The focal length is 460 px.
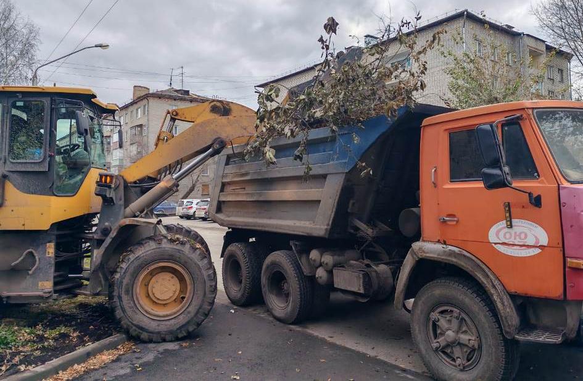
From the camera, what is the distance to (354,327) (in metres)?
6.50

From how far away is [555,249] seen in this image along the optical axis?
143 inches

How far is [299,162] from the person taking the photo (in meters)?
6.16

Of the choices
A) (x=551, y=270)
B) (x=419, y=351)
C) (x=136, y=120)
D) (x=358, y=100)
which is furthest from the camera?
(x=136, y=120)

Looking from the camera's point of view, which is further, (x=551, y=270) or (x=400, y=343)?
(x=400, y=343)

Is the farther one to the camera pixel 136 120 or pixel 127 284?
pixel 136 120

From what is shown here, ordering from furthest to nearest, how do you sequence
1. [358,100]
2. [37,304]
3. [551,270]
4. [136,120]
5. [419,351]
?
[136,120] → [37,304] → [358,100] → [419,351] → [551,270]

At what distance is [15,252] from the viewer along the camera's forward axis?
5.76m

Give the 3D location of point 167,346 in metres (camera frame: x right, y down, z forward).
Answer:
(-1.49, 1.88, 5.55)

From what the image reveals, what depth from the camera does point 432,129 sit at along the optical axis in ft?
15.6

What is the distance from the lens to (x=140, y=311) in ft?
18.7

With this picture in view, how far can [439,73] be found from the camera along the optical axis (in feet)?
75.0

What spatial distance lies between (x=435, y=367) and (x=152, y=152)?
4687 millimetres

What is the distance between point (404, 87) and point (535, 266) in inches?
96.2

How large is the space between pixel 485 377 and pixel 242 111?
16.4ft

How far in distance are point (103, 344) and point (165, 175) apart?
2.62m

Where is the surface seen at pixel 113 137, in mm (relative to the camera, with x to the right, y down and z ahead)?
(-2655, -790, 6875)

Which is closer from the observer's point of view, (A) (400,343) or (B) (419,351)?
(B) (419,351)

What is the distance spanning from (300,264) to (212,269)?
1.28 meters

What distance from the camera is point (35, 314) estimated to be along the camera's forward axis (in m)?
6.57

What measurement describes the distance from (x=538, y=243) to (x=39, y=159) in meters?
5.71

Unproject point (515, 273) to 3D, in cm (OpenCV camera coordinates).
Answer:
(188, 69, 388)

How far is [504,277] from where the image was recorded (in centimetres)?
395
